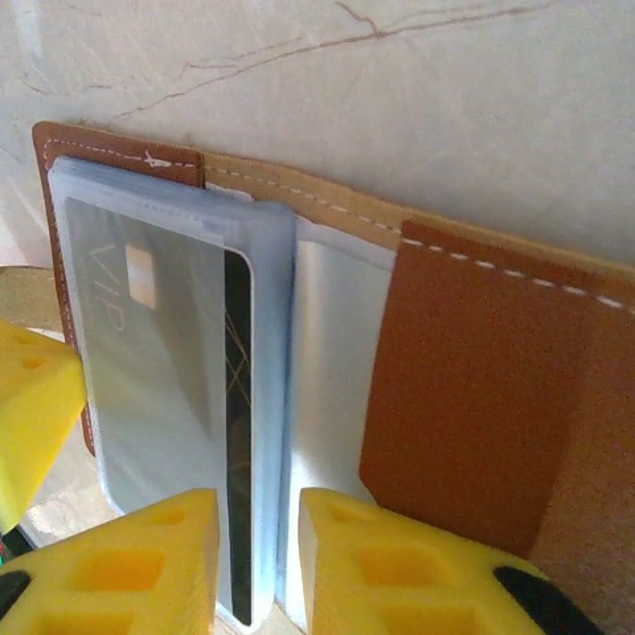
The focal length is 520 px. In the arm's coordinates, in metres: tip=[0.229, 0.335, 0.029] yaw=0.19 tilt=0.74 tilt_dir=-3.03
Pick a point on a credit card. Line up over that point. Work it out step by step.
Credit card: at (238, 423)
Spot straight below the gripper: (271, 503)
Error right in the picture ~ -0.007 m
Error up in the picture ~ 0.015 m
Picture right, in the arm's axes = (cos(yaw), sin(yaw)) = (cos(0.19), sin(0.19)) = (0.982, 0.189)
Picture up, in the arm's axes = (-sin(yaw), cos(yaw)) = (-0.189, 0.982)
Move = error right * picture right + error up * picture up = -0.007 * (0.982, 0.189) + 0.015 * (-0.189, 0.982) = (-0.010, 0.013) m
Target = tip + move = (0.229, 0.335) + (-0.010, 0.013) = (0.219, 0.348) m
Length of the move = sqrt((-0.010)**2 + 0.013**2) = 0.016 m
Already lined up (within 0.02 m)? 0.016 < 0.02, so yes
